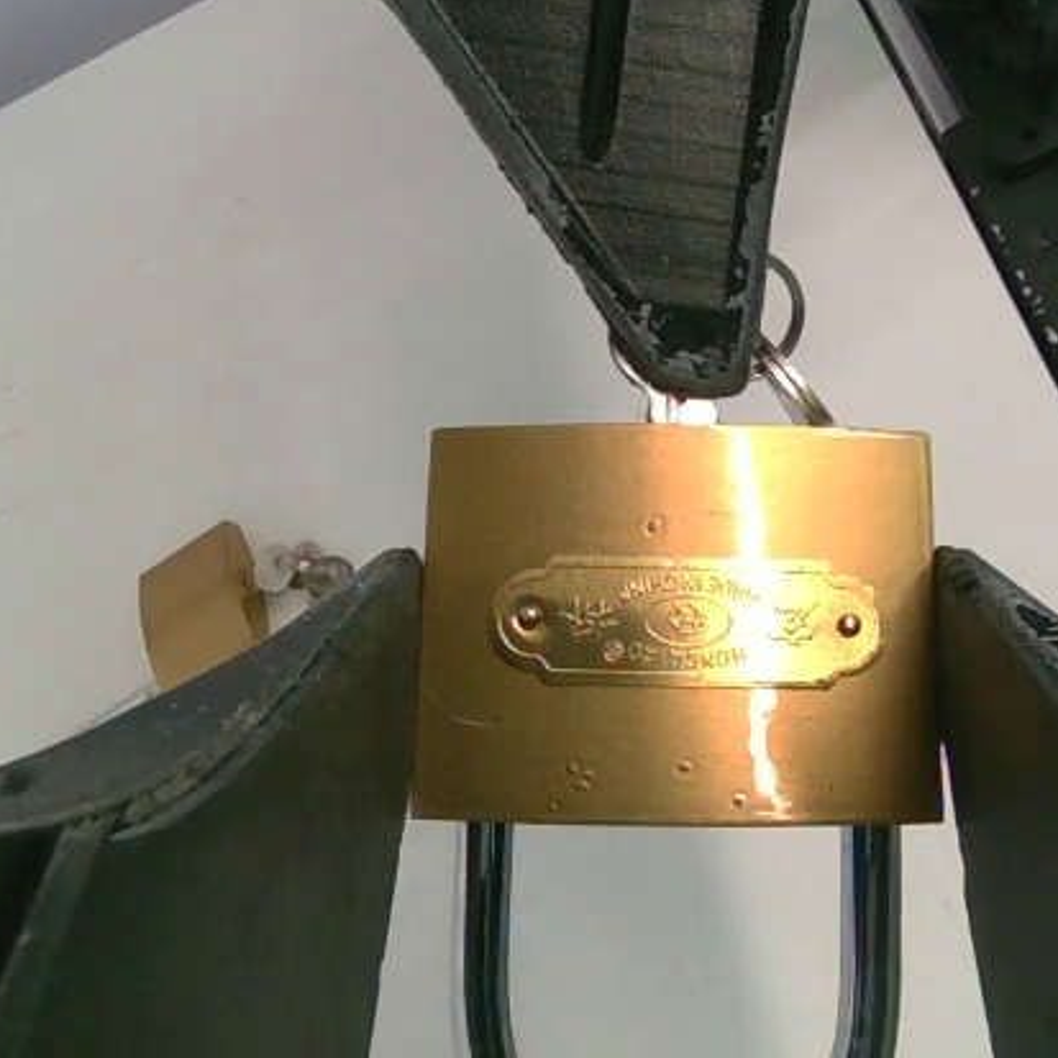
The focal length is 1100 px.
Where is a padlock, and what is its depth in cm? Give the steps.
Location: (677, 569)
Opposite edges: (677, 426), (677, 823)
Apparent span = 823 − 426 = 397 px
True span ≈ 4.9 cm
Distance from the camera = focal length × true span / apparent span = 1100 × 4.9 / 397 = 13.6 cm
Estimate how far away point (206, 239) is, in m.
0.537
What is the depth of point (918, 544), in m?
0.142
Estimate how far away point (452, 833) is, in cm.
36.9
